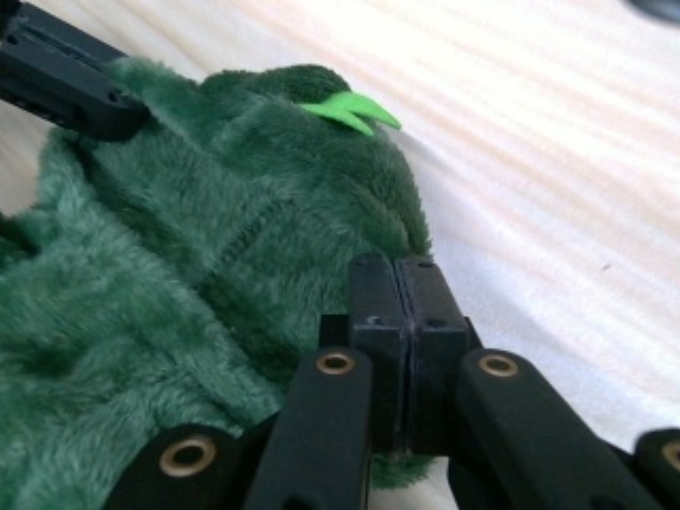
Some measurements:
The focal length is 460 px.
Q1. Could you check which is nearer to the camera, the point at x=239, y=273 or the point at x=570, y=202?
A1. The point at x=239, y=273.

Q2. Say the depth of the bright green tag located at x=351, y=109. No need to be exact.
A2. 118 mm.

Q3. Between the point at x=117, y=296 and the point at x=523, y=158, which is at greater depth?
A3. The point at x=523, y=158.

